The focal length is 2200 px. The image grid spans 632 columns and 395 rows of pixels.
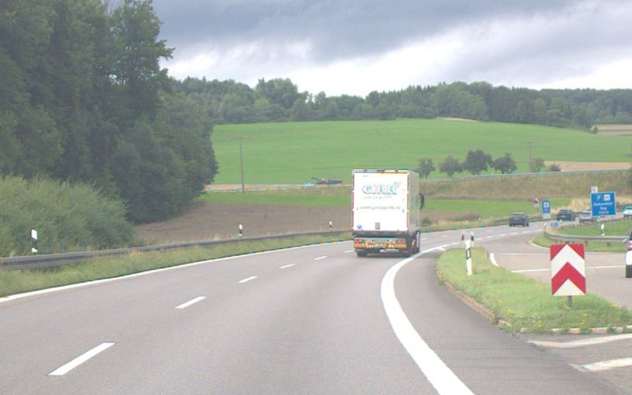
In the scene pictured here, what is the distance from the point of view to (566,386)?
824 inches

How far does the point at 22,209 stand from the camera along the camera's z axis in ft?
196

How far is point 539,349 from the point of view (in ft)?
88.4

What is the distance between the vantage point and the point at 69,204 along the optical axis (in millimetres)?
66779

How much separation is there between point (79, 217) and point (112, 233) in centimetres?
524

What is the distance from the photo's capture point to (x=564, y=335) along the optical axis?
3016cm

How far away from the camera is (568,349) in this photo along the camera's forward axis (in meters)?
27.1

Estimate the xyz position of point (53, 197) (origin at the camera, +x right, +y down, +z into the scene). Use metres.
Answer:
(-7.67, 0.00, 64.32)

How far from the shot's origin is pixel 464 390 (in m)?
20.3

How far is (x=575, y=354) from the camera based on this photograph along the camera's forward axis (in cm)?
2565

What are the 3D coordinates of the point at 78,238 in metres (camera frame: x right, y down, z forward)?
(-6.71, 1.14, 62.28)

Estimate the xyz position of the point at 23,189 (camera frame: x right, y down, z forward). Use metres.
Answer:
(-8.33, -0.23, 62.73)

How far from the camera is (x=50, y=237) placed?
54536 millimetres

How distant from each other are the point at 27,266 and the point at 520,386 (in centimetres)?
2814
